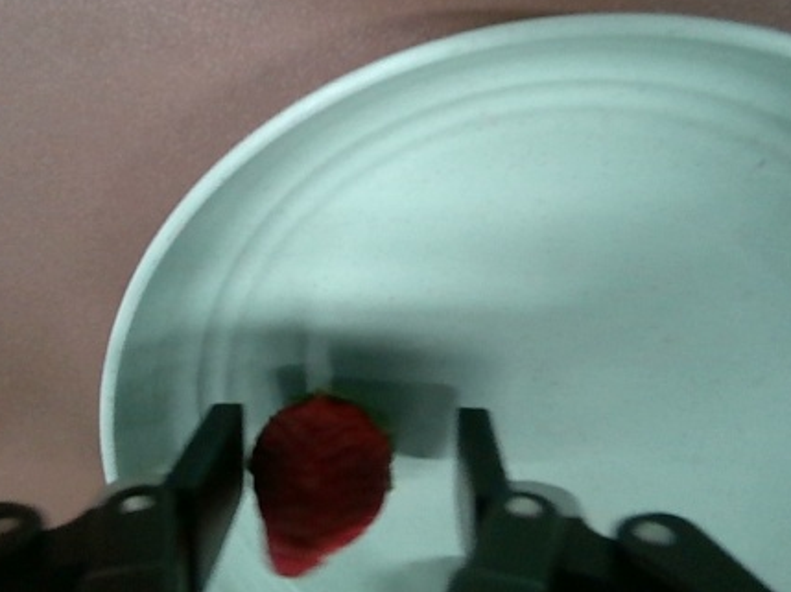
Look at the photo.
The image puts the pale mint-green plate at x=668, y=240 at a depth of 6in.
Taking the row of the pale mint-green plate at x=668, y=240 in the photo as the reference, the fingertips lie below it.
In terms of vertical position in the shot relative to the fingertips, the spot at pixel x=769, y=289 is further up.
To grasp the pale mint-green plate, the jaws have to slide right.
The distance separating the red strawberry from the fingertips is 1in.
